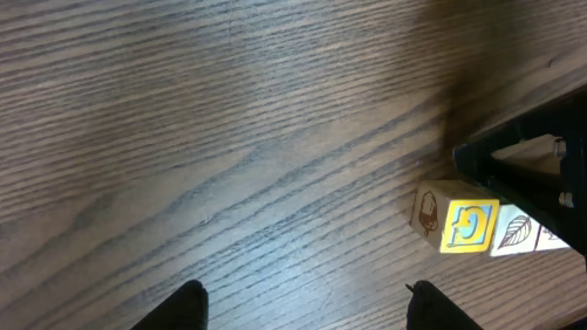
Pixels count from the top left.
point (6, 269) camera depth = 17.7 centimeters.
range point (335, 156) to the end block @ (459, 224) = 7.1 centimeters.
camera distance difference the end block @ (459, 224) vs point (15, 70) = 3.4 centimeters.
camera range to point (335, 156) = 19.7 centimeters.
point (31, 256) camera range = 17.8 centimeters.
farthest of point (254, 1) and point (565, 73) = Point (565, 73).
